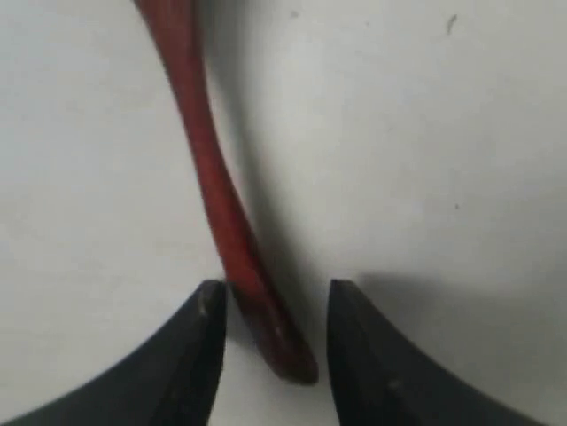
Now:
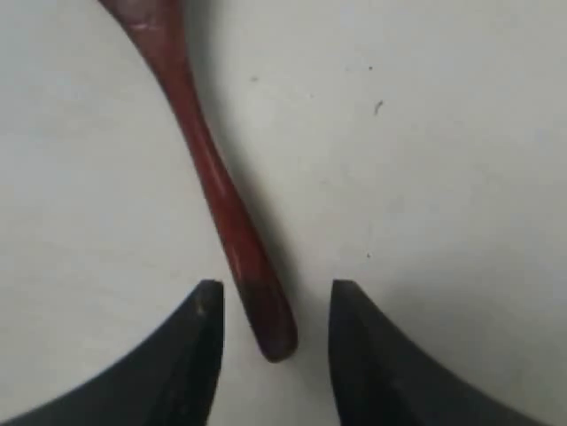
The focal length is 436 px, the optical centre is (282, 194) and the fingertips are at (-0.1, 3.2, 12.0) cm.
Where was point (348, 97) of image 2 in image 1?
[412, 18]
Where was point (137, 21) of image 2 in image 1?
out of view
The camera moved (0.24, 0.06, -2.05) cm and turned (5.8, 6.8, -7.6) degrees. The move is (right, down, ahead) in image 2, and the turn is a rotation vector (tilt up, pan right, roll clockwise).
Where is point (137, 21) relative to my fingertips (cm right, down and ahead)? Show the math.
Same point in image 1: out of view, so can't triangulate
Depth ≈ 11.3 cm
Right of the camera = (x − centre x) × depth / focal length = (137 − 282) × 11.3 / 436 = -3.8 cm
Down from the camera = (y − centre y) × depth / focal length = (21 − 194) × 11.3 / 436 = -4.5 cm
Offset = (right, down, depth) − fingertips = (-3.8, -4.5, 11.3) − (-0.1, 3.2, 12.0) = (-3.7, -7.7, -0.7) cm
Between the fingers? no
